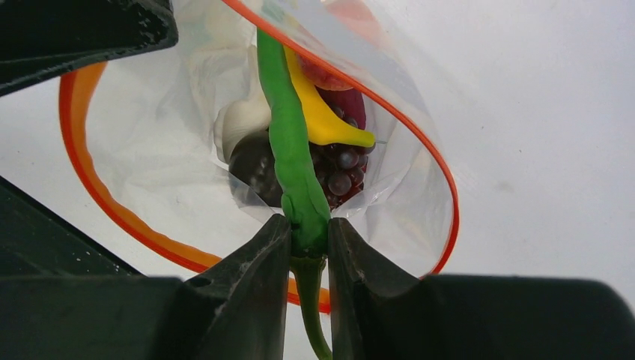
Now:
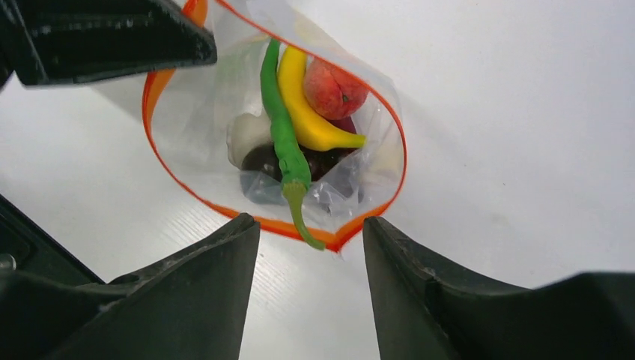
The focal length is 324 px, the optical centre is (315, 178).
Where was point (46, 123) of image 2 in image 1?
out of view
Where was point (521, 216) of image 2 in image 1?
[529, 185]
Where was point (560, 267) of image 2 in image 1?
[552, 236]
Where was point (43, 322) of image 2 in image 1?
on the gripper
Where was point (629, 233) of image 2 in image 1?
[630, 207]
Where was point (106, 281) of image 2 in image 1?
[84, 231]
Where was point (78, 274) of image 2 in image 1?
[51, 222]
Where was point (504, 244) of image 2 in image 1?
[504, 212]
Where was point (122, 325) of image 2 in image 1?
on the gripper
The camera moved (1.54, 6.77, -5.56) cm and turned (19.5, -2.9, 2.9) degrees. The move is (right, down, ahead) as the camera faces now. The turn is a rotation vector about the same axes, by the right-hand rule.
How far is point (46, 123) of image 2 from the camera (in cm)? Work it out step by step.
Same point in image 1: out of view, so can't triangulate
Depth ≈ 41.4 cm
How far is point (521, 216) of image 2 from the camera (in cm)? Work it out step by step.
Same point in image 1: (529, 185)
Lens distortion: small
With the camera's turn undone = (529, 185) rotated by (-19.5, 2.9, -2.9) degrees = (571, 290)
Parallax in y = 290 - 216 = 74 px
Pixels from centre = 290 - 178 = 112 px
Depth = (focal length · move down - pixels from centre · move ahead) / parallax = (324 · 6.77 - 112 · (-5.56)) / 74 = (2193.48 - (-622.72)) / 74 = 2816.2 / 74 = 38.1 cm
